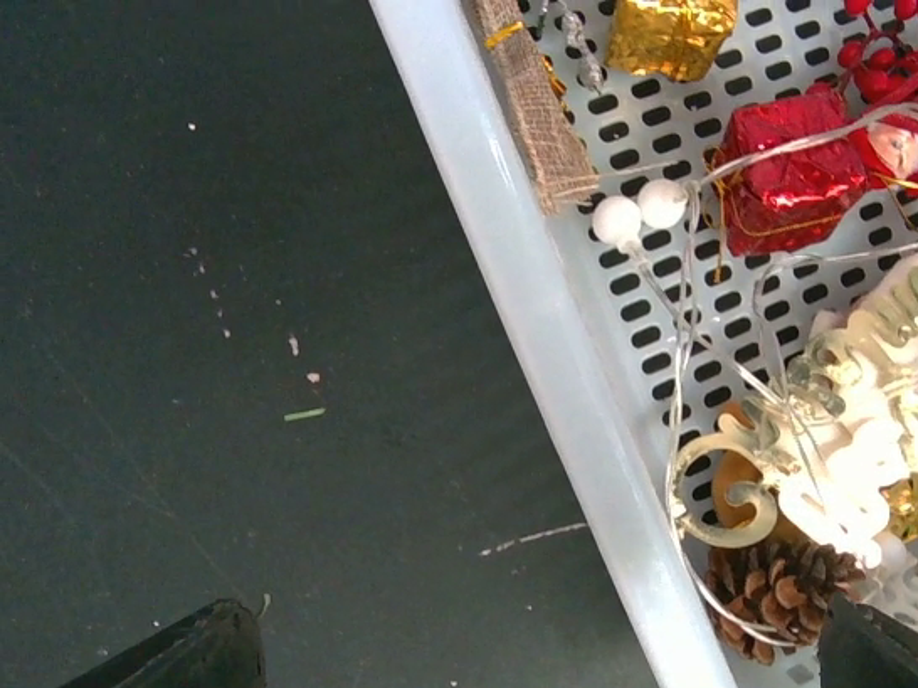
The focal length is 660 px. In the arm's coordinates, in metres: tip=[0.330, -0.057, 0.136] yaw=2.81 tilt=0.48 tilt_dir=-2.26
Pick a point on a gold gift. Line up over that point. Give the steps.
Gold gift: at (670, 37)
Spot straight below the gripper: (480, 506)
Offset right in the image: about 0.052 m
Offset up in the image: about 0.141 m
Image right, in the arm's axes = (cos(yaw), sin(yaw)) = (cos(2.81), sin(2.81)) = (-0.946, 0.326)
Image up, in the arm's axes = (-sin(yaw), cos(yaw)) = (-0.326, -0.946)
Move = offset right * image right + offset up * image up = 0.052 * (-0.946, 0.326) + 0.141 * (-0.326, -0.946) = (-0.095, -0.116) m
New position = tip + move = (0.330, -0.057) + (-0.095, -0.116) = (0.235, -0.173) m
Distance to move = sqrt((-0.095)^2 + (-0.116)^2) = 0.150 m
Lined up before moving (within 0.02 m)? 0.150 >= 0.02, so no
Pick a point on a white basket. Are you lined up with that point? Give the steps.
White basket: at (584, 369)
Spot straight below the gripper: (480, 506)
Offset right in the image: about 0.012 m
Offset up in the image: about 0.040 m
Image right, in the arm's axes = (cos(yaw), sin(yaw)) = (cos(2.81), sin(2.81)) = (-0.946, 0.326)
Image up, in the arm's axes = (-sin(yaw), cos(yaw)) = (-0.326, -0.946)
Move = offset right * image right + offset up * image up = 0.012 * (-0.946, 0.326) + 0.040 * (-0.326, -0.946) = (-0.024, -0.034) m
New position = tip + move = (0.330, -0.057) + (-0.024, -0.034) = (0.306, -0.091) m
Distance to move = sqrt((-0.024)^2 + (-0.034)^2) = 0.042 m
Lined up (within 0.02 m)? 0.042 >= 0.02, so no
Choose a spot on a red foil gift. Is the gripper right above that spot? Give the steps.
Red foil gift: at (786, 202)
Spot straight below the gripper: (480, 506)
Offset right in the image: about 0.083 m
Offset up in the image: about 0.091 m
Image right, in the arm's axes = (cos(yaw), sin(yaw)) = (cos(2.81), sin(2.81)) = (-0.946, 0.326)
Image up, in the arm's axes = (-sin(yaw), cos(yaw)) = (-0.326, -0.946)
Move = offset right * image right + offset up * image up = 0.083 * (-0.946, 0.326) + 0.091 * (-0.326, -0.946) = (-0.108, -0.059) m
New position = tip + move = (0.330, -0.057) + (-0.108, -0.059) = (0.222, -0.116) m
Distance to move = sqrt((-0.108)^2 + (-0.059)^2) = 0.123 m
Lined up (within 0.02 m)? 0.123 >= 0.02, so no
